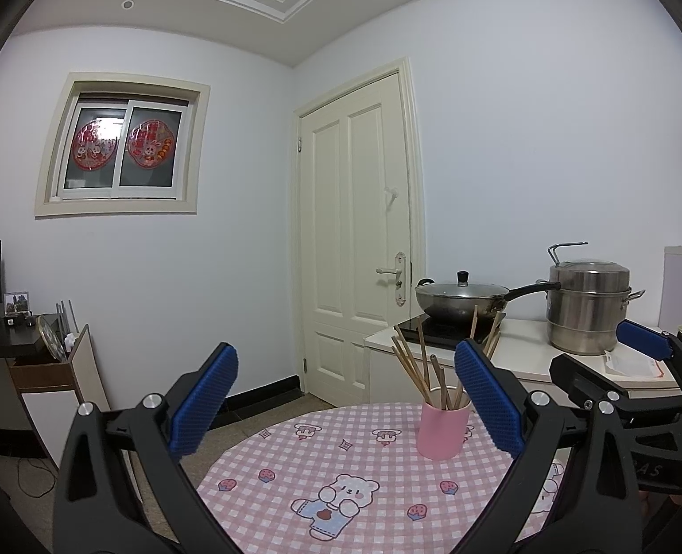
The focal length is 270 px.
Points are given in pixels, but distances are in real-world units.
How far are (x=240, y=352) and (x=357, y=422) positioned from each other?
4.390 feet

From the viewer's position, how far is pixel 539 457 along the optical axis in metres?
0.045

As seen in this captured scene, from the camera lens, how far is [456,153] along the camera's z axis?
1016 millimetres

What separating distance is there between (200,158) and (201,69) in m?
0.673

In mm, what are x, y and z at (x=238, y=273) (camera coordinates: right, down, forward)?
(-628, -16, 1610)

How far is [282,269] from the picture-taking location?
182.7 cm

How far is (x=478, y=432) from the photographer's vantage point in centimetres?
40.9

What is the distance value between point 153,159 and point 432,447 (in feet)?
5.933

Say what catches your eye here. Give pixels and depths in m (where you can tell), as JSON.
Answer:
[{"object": "pink checked cloth", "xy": [345, 470], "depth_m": 0.357}, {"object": "pink cup", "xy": [443, 430], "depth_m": 0.351}, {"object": "closed door", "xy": [362, 239], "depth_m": 1.429}, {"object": "shelf", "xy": [35, 359]}]

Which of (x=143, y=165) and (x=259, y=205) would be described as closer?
(x=143, y=165)

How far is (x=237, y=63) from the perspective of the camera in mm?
1402

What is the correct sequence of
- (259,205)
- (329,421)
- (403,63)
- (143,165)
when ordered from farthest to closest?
(259,205) → (143,165) → (403,63) → (329,421)

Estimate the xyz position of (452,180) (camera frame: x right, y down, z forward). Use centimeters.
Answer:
(47.3, -41.0, 104.8)

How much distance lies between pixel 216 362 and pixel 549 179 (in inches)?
44.49

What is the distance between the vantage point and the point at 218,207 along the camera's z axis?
1.485 meters

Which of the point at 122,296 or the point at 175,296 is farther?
the point at 175,296

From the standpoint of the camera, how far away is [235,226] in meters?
1.575

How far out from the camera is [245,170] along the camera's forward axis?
1583 millimetres
